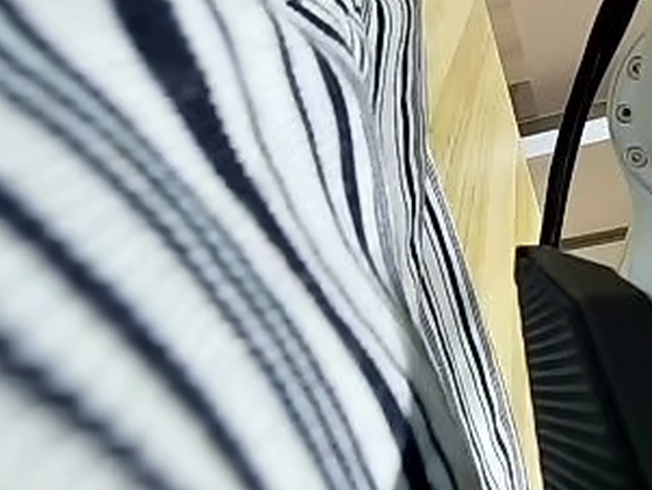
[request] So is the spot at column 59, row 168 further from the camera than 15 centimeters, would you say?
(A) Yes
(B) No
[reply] (B)
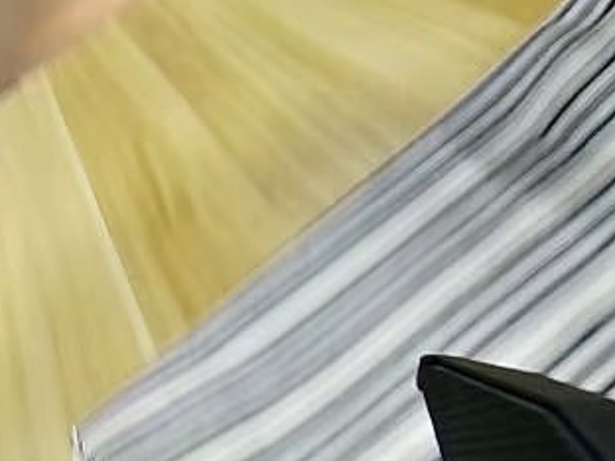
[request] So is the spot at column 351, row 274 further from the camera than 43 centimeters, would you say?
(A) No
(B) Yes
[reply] (A)
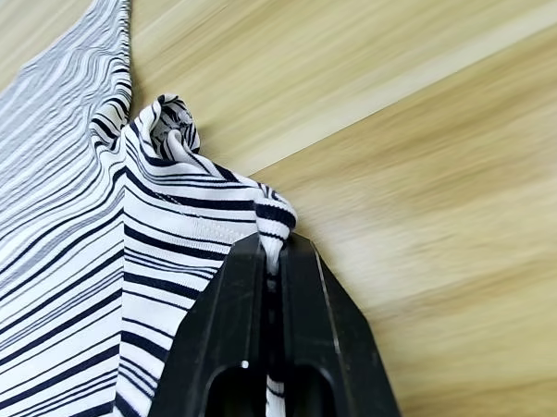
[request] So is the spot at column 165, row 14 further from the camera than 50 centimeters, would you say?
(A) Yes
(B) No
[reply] (B)
